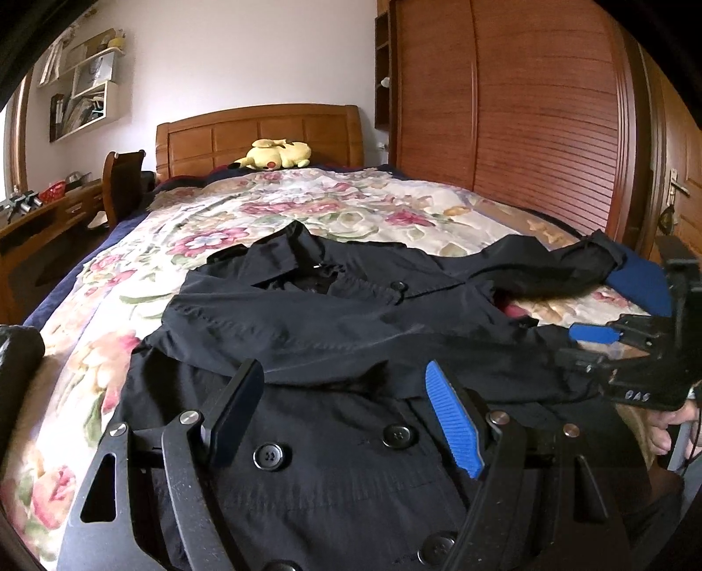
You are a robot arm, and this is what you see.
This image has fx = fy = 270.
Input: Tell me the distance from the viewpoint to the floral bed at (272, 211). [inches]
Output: Looking through the camera, the floral bed at (272, 211) is about 31.7 in away.
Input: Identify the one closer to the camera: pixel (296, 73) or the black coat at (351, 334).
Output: Weighing pixel (296, 73) against the black coat at (351, 334) for camera distance, the nearer is the black coat at (351, 334).
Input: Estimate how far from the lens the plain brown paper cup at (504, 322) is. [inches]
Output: I can't see the plain brown paper cup here.
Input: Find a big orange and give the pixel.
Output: This photo doesn't show any big orange.
